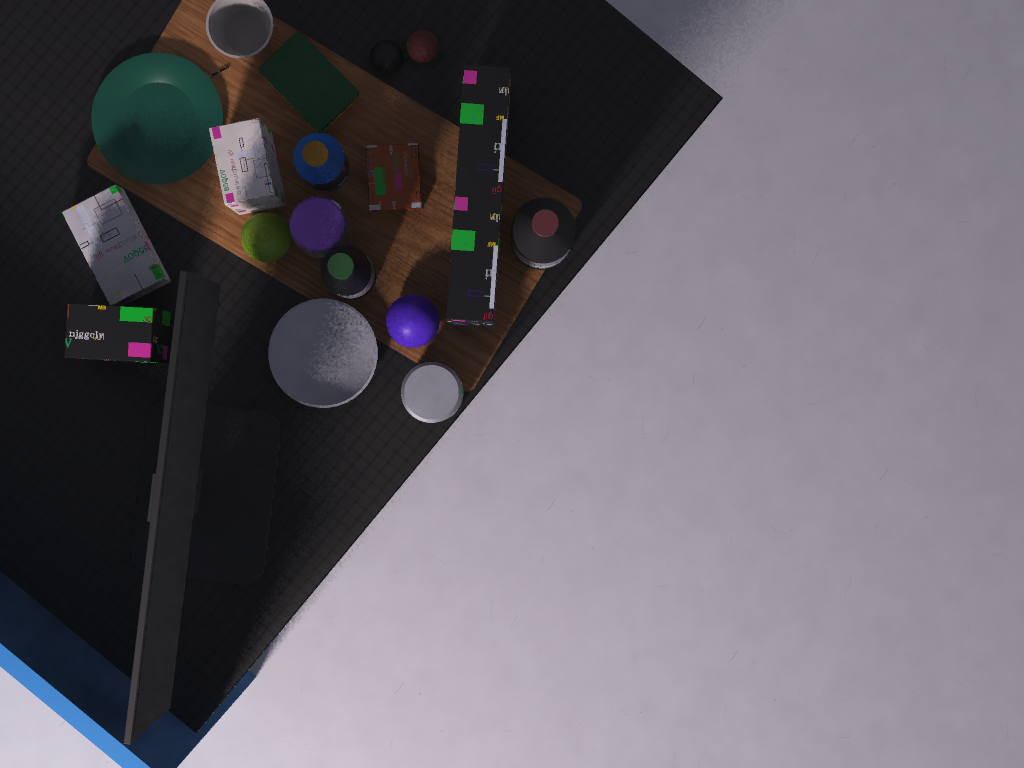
- How far away from the viewer does point <862, 391> sit? (in metres) Roughly is fine.
- 3.8 meters
- distance from the jar seen at <319, 226> to the ball seen at <422, 46>? (in metres) Roughly is fine.
- 0.3 meters
- Please verify whether the lens is less than 6.9 meters from the jar seen at <319, 226>.
- Yes
